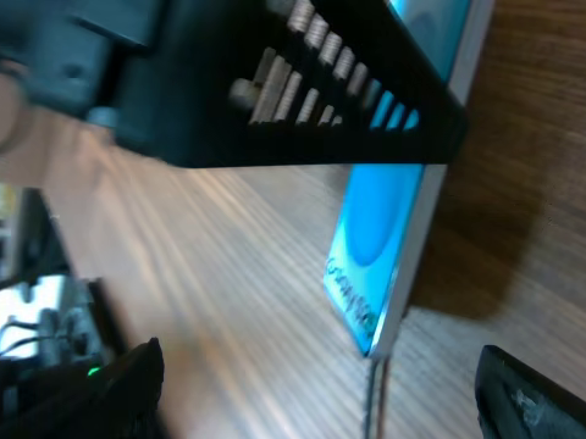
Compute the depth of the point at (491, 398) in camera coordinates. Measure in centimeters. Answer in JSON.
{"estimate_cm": 8.4}
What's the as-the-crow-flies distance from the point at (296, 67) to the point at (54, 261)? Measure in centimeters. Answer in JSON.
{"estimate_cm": 147.1}
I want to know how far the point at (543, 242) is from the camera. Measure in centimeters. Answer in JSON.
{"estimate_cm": 12.6}
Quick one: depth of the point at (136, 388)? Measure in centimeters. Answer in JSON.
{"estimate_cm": 8.4}
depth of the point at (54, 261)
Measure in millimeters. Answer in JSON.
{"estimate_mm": 1329}
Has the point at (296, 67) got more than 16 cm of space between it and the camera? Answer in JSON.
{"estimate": false}
